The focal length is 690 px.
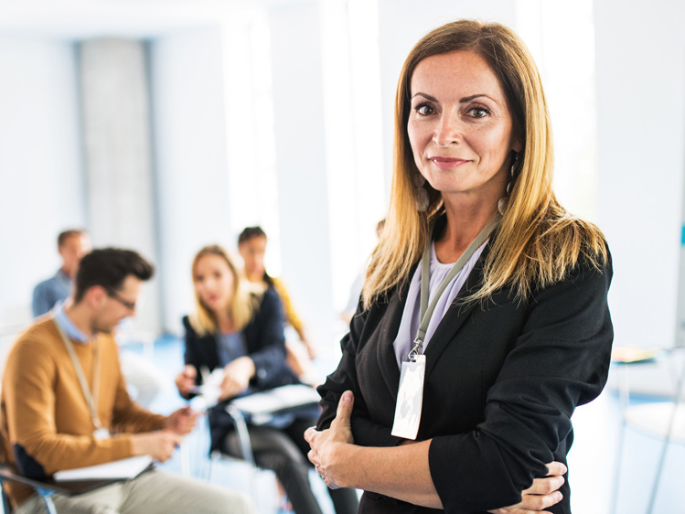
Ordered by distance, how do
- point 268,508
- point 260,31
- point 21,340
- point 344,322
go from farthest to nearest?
point 260,31
point 344,322
point 268,508
point 21,340

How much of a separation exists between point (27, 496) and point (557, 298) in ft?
6.70

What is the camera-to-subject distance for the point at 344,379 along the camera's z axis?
56.3 inches

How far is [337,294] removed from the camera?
7.08 meters

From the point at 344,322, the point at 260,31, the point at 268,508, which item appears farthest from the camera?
the point at 260,31

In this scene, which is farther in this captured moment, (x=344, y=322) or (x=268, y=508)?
(x=344, y=322)

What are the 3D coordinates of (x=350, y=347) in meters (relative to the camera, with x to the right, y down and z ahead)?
(0.02, 0.19, 1.46)

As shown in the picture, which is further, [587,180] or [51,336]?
[587,180]

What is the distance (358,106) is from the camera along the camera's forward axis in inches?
273

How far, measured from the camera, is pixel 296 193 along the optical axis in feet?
23.5

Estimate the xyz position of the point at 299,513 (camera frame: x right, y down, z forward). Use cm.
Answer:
(-18, 108, 291)

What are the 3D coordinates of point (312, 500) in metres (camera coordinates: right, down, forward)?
(-0.13, 1.03, 2.92)

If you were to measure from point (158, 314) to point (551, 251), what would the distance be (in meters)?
8.16

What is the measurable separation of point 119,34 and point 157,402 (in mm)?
4825

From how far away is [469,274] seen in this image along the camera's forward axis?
1.23 meters

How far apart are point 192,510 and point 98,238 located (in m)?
6.69

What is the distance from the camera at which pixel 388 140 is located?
6.14 m

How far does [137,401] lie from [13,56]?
17.9 feet

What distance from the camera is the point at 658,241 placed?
5.05m

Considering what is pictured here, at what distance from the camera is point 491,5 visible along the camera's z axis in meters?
5.41

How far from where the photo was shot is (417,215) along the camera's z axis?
1.44 m

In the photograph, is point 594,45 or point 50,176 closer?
point 594,45

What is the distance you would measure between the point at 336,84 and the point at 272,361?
4.10 metres
